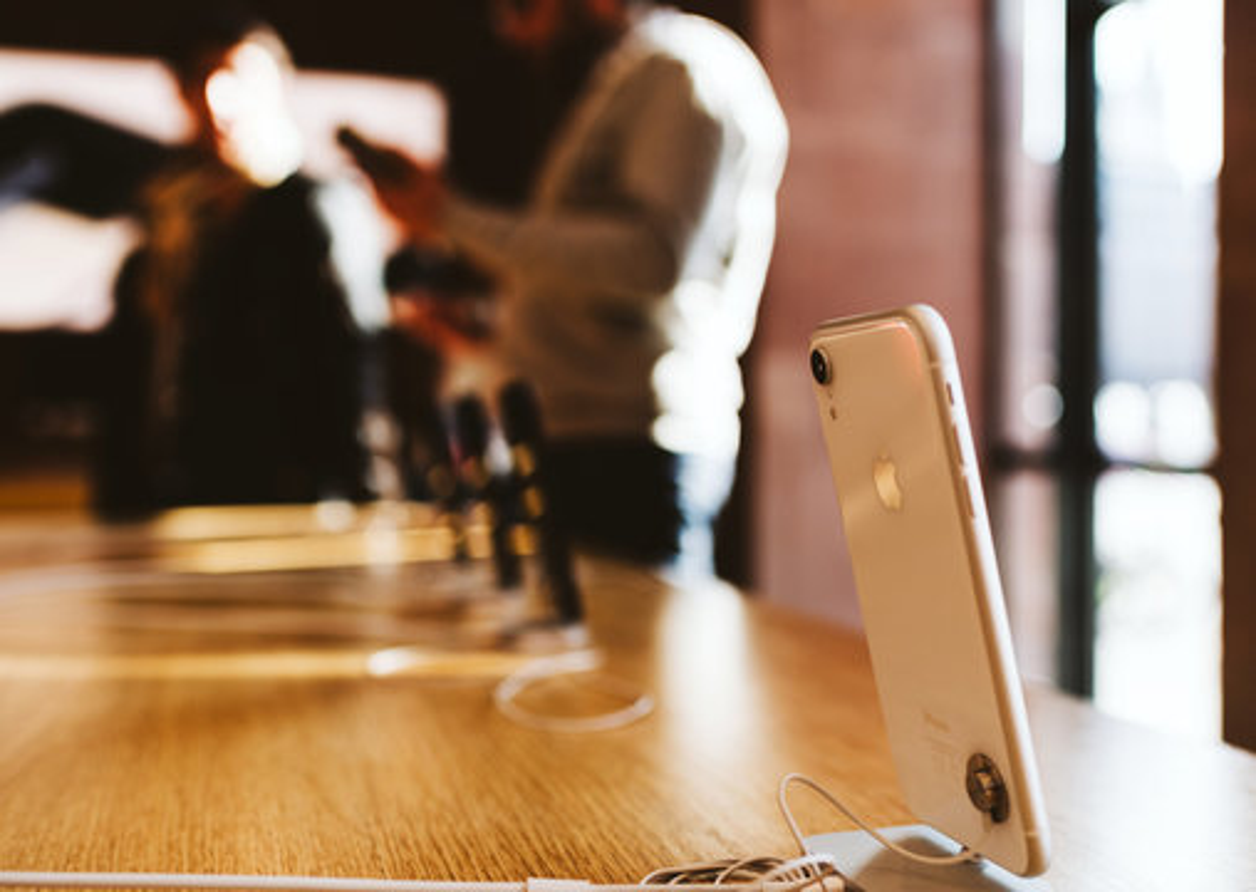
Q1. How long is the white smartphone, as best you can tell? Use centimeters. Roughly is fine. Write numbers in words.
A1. Fifteen centimetres.

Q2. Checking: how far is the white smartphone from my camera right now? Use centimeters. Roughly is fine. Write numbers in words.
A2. Forty-four centimetres.

